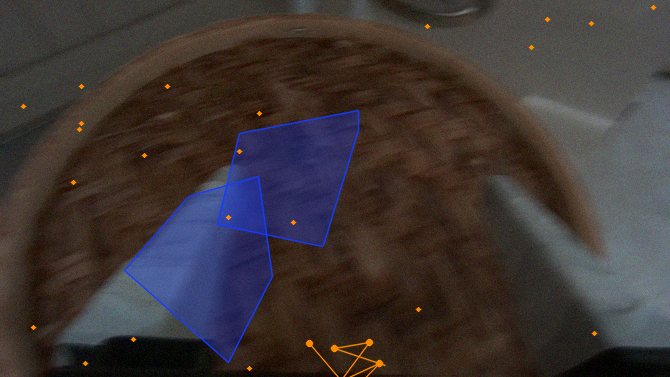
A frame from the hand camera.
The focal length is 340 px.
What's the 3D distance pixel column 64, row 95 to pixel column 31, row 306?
approx. 55.4 centimeters
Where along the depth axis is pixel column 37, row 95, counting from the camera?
approx. 51.8 centimeters
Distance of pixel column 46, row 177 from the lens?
approx. 16.2 centimeters
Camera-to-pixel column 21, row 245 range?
approx. 14.7 centimeters
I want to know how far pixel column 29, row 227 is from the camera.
approx. 15.2 centimeters
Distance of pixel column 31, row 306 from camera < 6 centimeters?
no
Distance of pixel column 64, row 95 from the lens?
approx. 54.9 centimeters
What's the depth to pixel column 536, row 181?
approx. 18.4 centimeters
